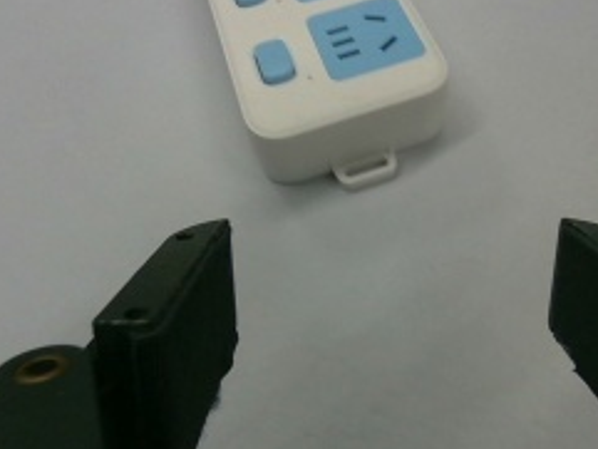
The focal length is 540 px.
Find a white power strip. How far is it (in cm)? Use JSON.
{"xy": [331, 50], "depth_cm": 18.7}
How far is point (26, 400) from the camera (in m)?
0.061
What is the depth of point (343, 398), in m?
0.156
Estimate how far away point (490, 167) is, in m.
0.194
